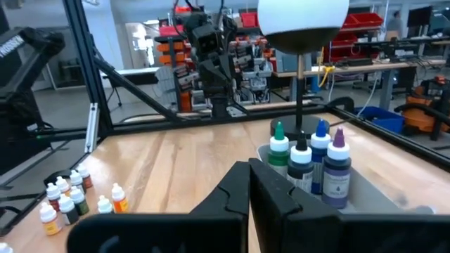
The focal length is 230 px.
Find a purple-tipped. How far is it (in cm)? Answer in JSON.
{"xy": [339, 140], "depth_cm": 30.0}
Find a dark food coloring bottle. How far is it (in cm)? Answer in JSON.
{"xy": [300, 165], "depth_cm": 30.7}
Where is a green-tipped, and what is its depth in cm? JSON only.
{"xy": [278, 136], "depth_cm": 33.6}
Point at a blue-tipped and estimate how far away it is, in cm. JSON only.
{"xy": [320, 131], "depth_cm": 33.4}
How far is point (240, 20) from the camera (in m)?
2.115
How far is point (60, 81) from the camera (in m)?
4.666
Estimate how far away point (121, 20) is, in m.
4.474
